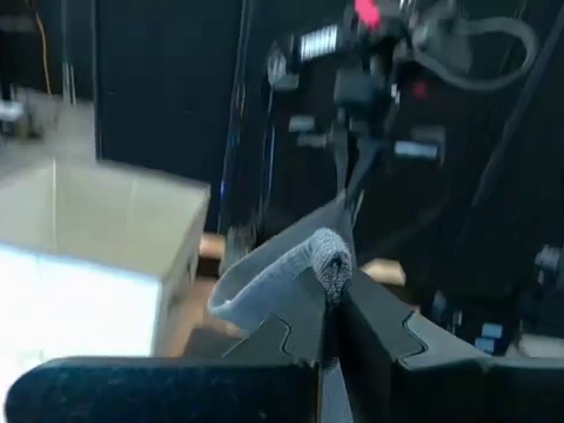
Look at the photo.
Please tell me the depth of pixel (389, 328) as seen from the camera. 6.7 cm
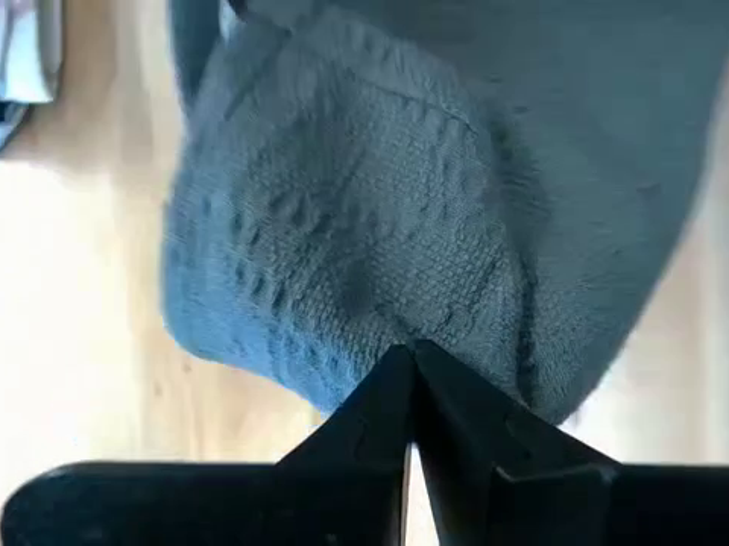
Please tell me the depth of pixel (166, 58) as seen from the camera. 23.5 cm
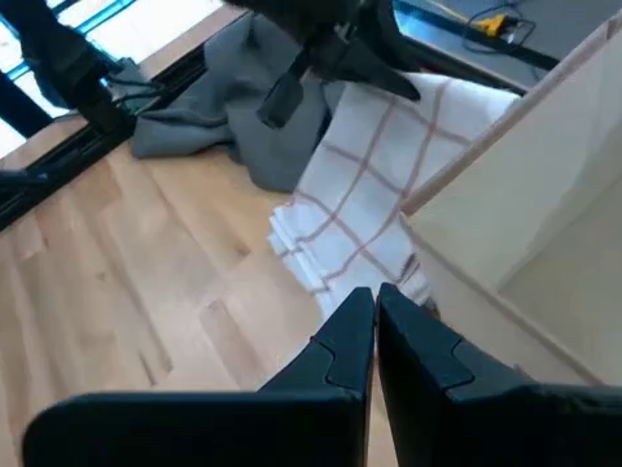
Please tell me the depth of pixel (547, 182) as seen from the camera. 26.5 cm
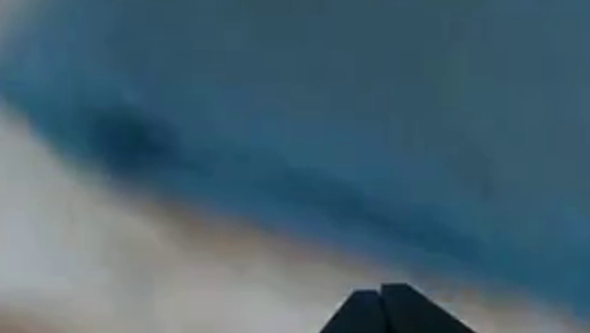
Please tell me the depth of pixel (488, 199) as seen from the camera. 24.7 cm
